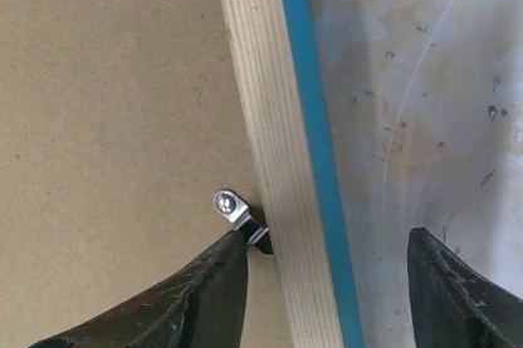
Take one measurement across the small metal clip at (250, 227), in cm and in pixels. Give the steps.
Actual size ≈ 2.4 cm
Endpoints: (218, 191), (272, 252)
Size in pixels = sqrt((272 - 218)^2 + (252 - 191)^2) = 81 px
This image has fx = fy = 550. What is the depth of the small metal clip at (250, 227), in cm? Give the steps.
Depth = focal length * actual size / size in pixels = 550 * 2.4 / 81 = 16.3 cm
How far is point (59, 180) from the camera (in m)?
0.168
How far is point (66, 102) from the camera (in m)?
0.158
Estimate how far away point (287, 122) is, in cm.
13.8
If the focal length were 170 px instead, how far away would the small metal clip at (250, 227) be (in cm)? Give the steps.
Depth = focal length * actual size / size in pixels = 170 * 2.4 / 81 = 5.0 cm
